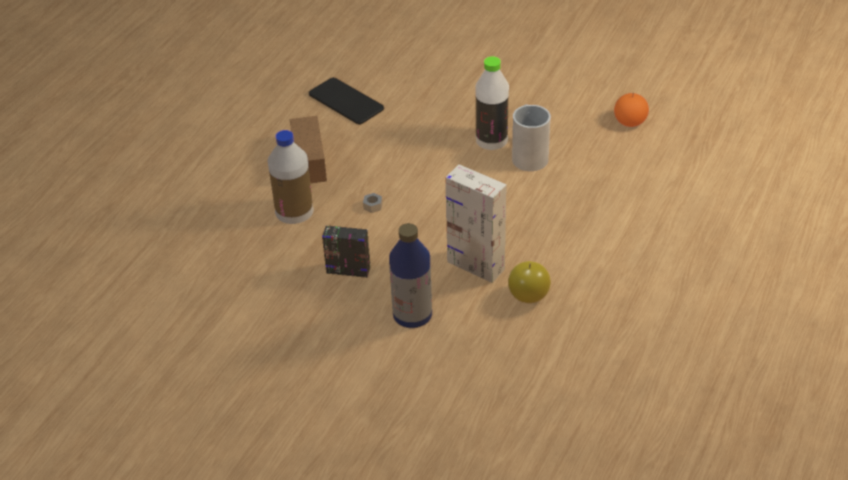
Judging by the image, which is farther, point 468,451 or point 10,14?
point 10,14

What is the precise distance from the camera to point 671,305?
82.48 inches

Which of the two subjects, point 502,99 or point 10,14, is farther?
point 10,14

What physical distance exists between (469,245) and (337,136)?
45.5 centimetres

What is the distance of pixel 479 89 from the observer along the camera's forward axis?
232.5 cm

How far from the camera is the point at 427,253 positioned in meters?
2.00

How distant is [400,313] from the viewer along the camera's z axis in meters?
2.06

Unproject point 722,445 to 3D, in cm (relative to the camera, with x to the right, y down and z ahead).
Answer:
(44.1, 30.3, 188.5)

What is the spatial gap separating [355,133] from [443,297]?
1.552ft

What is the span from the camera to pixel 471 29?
269.7cm

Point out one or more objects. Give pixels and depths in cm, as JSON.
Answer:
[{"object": "mug", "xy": [531, 137], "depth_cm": 229.9}, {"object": "bottle", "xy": [410, 279], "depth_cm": 199.8}]

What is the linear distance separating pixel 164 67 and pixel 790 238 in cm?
129.1

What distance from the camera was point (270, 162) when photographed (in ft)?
7.21

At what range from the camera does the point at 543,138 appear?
90.90 inches

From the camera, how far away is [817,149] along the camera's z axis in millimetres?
2375

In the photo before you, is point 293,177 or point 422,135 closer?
point 293,177

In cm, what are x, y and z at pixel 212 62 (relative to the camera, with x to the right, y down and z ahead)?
(-43.7, -36.7, 263.7)

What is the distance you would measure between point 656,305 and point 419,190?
1.617 feet
